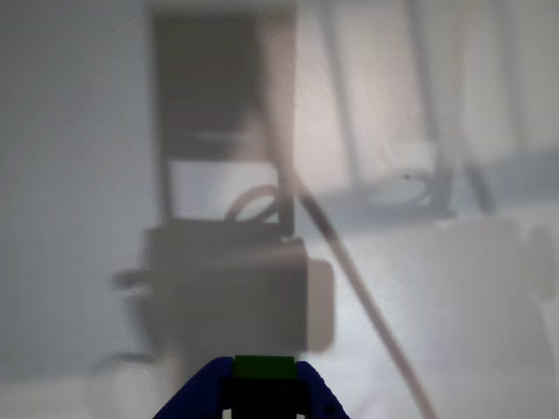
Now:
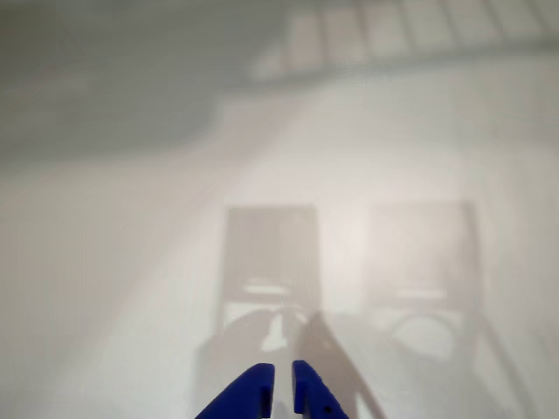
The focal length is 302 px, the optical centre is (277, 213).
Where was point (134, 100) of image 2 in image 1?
[87, 265]
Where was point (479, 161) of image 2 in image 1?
out of view
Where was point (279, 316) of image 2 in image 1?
moved
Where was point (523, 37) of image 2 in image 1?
out of view
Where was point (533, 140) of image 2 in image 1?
out of view
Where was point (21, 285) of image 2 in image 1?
out of view
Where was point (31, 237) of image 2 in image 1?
out of view
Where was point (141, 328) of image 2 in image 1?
out of view
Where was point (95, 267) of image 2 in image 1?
out of view
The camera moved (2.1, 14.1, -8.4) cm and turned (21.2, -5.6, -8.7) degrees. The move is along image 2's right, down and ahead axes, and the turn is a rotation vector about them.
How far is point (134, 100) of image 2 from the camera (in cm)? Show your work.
Match in image 1: (87, 265)
Lens distortion: small
With the camera's turn undone = (87, 265) rotated by (-21.2, 5.6, 8.7) degrees = (91, 355)
Parallax in y = 355 - 100 = 255 px
Pixels from centre = 355 - 213 = 142 px
Depth = (focal length · move down - pixels from centre · move ahead) / parallax = (302 · 14.1 - 142 · (-8.4)) / 255 = (4258.2 - (-1192.8)) / 255 = 5451 / 255 = 21.4 cm
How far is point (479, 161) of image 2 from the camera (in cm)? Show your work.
Match in image 1: out of view, so can't triangulate
Depth ≈ 14.8 cm
